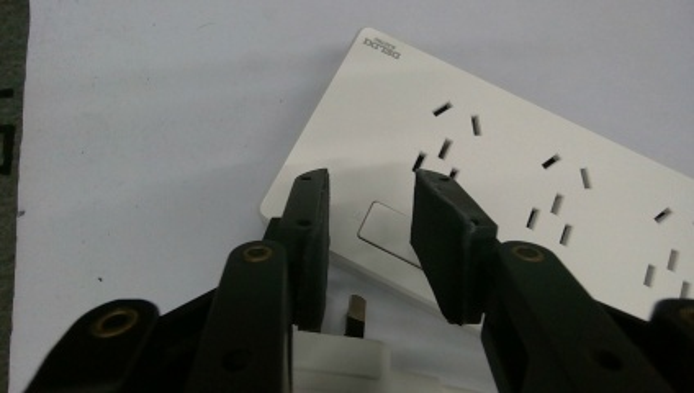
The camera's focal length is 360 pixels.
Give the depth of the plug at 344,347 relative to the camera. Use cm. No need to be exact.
10
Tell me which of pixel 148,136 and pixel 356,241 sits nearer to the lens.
pixel 356,241
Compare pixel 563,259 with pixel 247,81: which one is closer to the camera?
pixel 563,259
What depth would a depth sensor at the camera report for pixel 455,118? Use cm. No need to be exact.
13
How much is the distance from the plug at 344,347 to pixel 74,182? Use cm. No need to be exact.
12
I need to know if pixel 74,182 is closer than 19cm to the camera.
yes
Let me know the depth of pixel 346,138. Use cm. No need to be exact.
12
